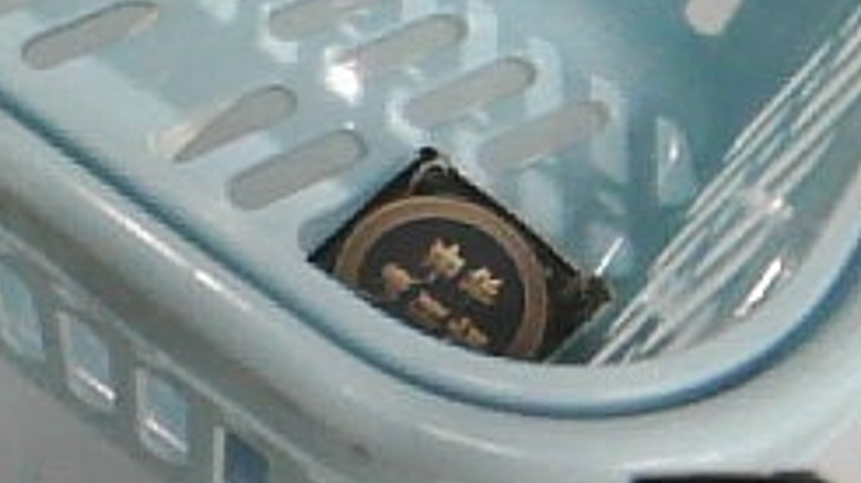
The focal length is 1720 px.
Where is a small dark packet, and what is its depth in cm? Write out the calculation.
Pixel: (435, 250)
Endpoints: (370, 203), (559, 348)
Size in pixels = √((559 − 370)² + (348 − 203)²) = 238 px
Real size ≈ 5.3 cm
Distance = focal length × real size / size in pixels = 1720 × 5.3 / 238 = 38.3 cm
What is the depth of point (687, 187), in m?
0.433
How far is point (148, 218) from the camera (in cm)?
22.1
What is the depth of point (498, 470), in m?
0.208
